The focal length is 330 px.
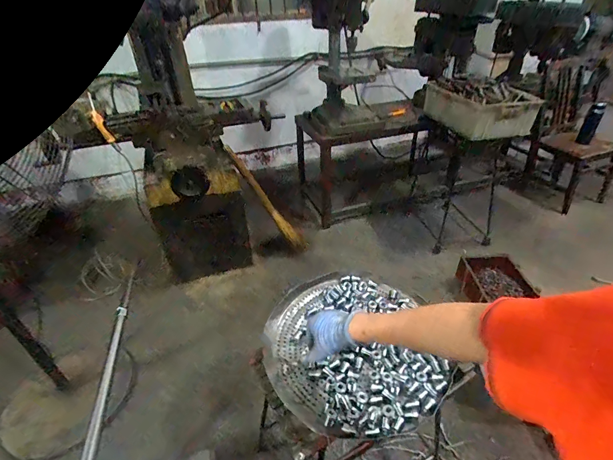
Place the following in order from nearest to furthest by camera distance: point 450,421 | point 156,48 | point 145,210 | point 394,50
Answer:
point 450,421 < point 156,48 < point 145,210 < point 394,50

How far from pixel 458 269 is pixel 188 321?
1.381 m

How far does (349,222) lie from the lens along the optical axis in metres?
2.117

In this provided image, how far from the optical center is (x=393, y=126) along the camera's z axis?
2.169m

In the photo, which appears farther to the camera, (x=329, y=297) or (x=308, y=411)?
(x=329, y=297)

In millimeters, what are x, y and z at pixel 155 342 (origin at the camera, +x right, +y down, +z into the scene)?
(-721, 538, 1580)

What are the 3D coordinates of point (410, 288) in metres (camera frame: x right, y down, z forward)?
(0.656, 0.371, 2.096)

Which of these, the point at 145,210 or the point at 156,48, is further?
the point at 145,210

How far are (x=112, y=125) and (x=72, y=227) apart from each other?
0.872m

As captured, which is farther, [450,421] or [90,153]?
[90,153]

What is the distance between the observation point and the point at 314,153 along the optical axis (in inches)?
107.44

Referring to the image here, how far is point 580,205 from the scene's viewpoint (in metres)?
1.777

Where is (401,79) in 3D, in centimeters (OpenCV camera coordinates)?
(67.2, -105.9, 234.0)

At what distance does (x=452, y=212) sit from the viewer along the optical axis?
2.097 m

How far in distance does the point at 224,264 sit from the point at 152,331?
538mm

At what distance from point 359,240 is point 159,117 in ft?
4.246

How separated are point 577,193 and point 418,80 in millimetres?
1232

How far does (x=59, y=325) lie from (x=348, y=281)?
141.9 cm

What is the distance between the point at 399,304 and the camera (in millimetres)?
795

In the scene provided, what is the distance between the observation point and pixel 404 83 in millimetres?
2351

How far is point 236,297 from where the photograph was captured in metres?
1.752

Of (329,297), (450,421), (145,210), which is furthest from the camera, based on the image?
(145,210)

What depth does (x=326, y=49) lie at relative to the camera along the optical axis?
2104mm
